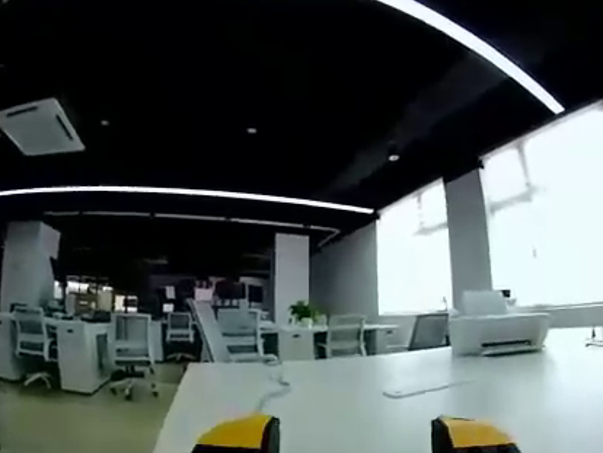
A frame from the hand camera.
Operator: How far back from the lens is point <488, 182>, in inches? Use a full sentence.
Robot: From where the picture was taken, point <488, 182> is about 118.3in away.
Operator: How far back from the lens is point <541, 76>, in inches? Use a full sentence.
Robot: From where the picture was taken, point <541, 76> is about 71.3in away.
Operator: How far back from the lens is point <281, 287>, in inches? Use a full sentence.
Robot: From where the picture was taken, point <281, 287> is about 228.9in away.
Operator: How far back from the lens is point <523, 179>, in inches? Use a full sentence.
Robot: From where the picture was taken, point <523, 179> is about 99.5in away.
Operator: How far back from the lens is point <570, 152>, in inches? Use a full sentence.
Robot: From where the picture was taken, point <570, 152> is about 78.2in away.
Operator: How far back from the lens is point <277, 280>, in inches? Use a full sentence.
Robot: From where the picture was taken, point <277, 280> is about 229.6in away.
